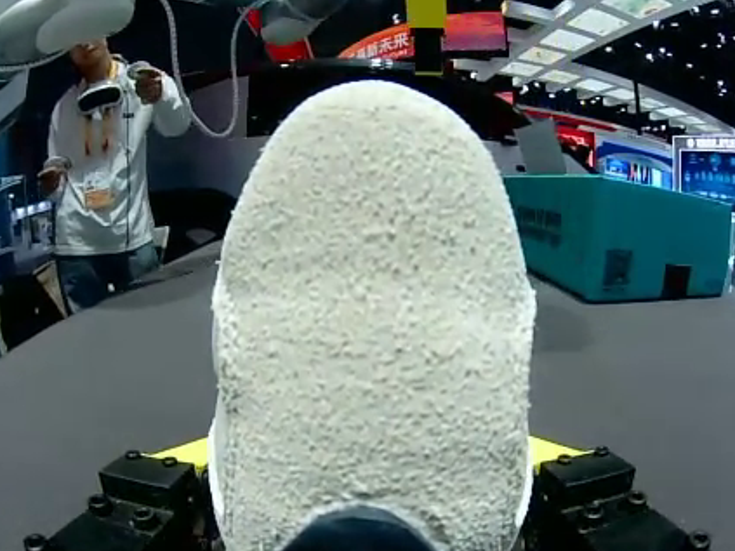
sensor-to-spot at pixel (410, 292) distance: 2.4 inches
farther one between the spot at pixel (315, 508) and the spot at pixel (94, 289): the spot at pixel (94, 289)
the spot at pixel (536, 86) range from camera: 235.2 inches
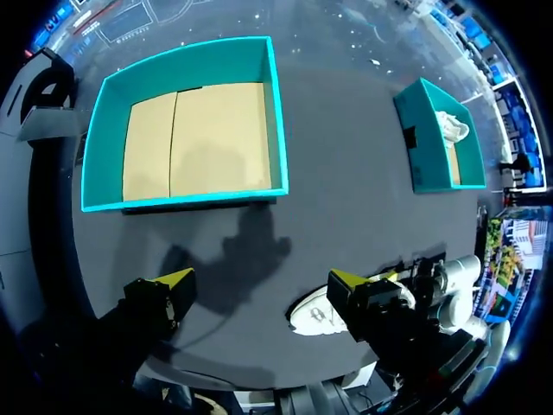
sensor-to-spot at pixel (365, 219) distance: 15.2 inches
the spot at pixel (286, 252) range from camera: 14.6 inches
